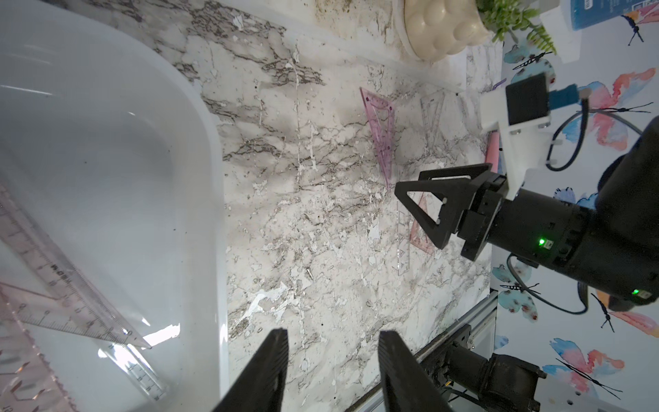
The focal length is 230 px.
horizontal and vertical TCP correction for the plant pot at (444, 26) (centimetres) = 13 to the right; 15 up
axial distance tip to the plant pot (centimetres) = 28
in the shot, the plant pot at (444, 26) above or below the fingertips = above
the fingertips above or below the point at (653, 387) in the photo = above
